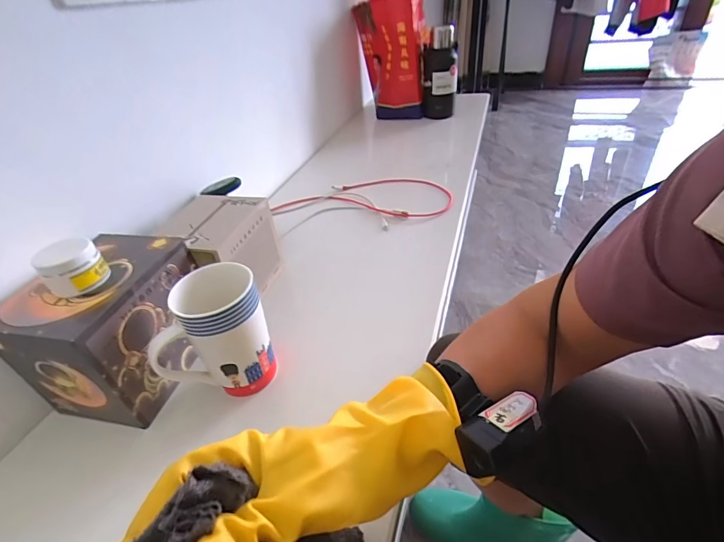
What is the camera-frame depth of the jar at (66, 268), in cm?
40.0
